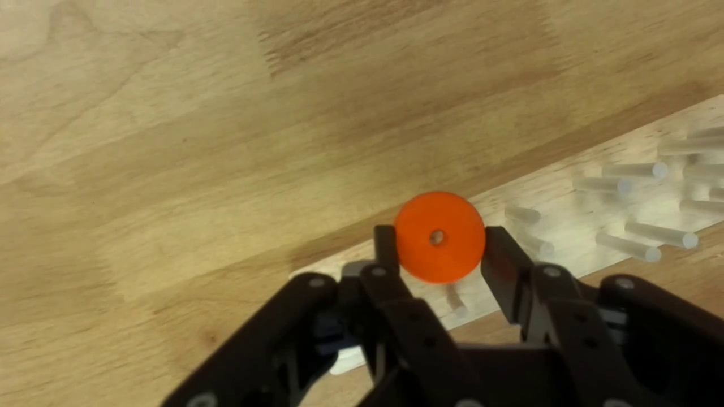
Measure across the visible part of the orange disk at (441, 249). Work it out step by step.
Actual size ≈ 3.5 cm
Opposite edges: (435, 192), (446, 283)
Size in the image = √((446 - 435)² + (283 - 192)²) = 92 px
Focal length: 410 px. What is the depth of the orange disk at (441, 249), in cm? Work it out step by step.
Distance = focal length · actual size / size in the image = 410 · 3.5 / 92 = 15.6 cm
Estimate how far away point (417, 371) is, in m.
0.08
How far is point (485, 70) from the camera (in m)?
0.20
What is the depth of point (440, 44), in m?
0.20
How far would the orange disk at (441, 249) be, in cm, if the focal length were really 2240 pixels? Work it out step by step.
Distance = focal length · actual size / size in the image = 2240 · 3.5 / 92 = 85.2 cm
